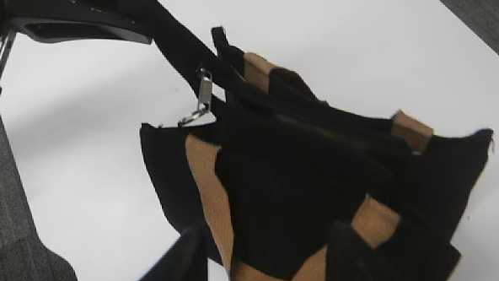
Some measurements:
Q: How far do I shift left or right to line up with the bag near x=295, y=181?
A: right by 2.3 cm
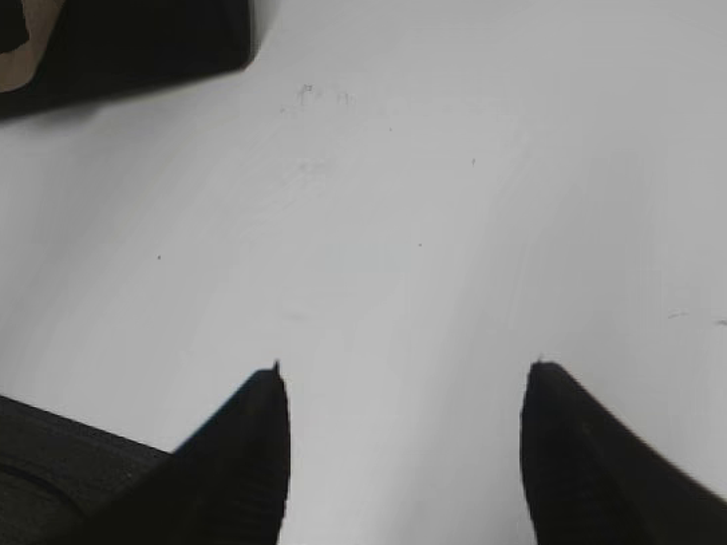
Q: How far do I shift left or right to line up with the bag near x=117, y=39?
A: left by 16.5 cm
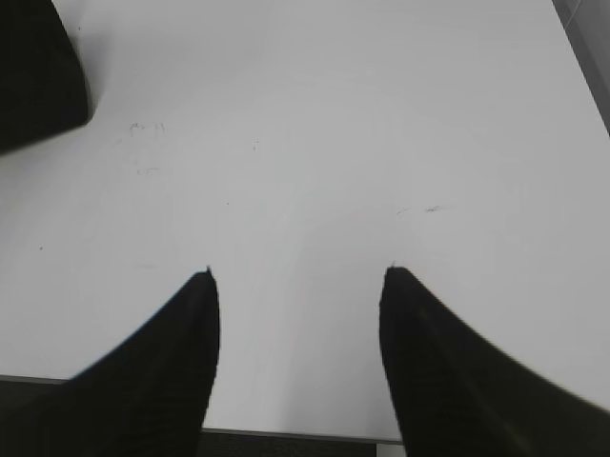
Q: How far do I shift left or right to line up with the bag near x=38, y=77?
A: left by 22.1 cm
